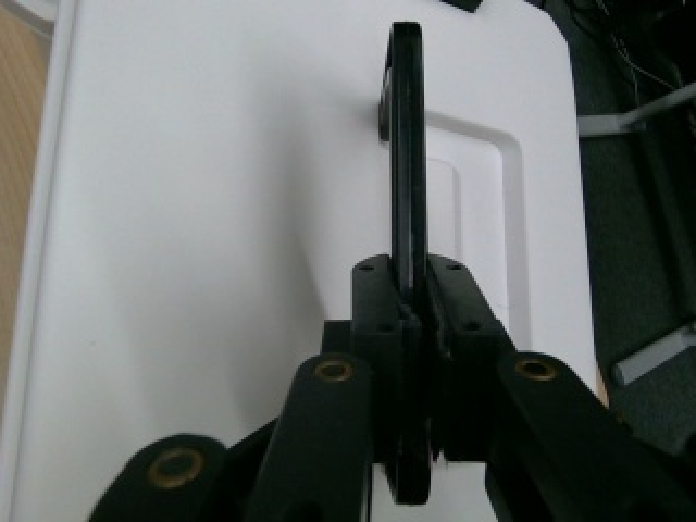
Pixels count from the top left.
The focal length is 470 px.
**Pixel (629, 399) is how far from the camera?**
The camera is 140 cm from pixel (629, 399).

**Identify whichever of pixel (670, 288) and pixel (135, 499) lies farther from the camera.**
Pixel (670, 288) is farther.

**Estimate the true distance between pixel (670, 288) and pixel (629, 399).**
42 cm

**Looking at this photo, is pixel (590, 188) or pixel (390, 359) farther from where the picture was taken?**
That would be pixel (590, 188).

**Tell me the distance between the camera and pixel (662, 244).**
153 cm, roughly.

**I want to know how far pixel (1, 90) is from the camera.**
I'd say 28 cm.

**Can you estimate how far pixel (1, 90) is from pixel (135, 499)?**
Best guess: 32 cm.

**So how far is pixel (390, 359) from pixel (590, 188)?**
Straight line: 152 cm.

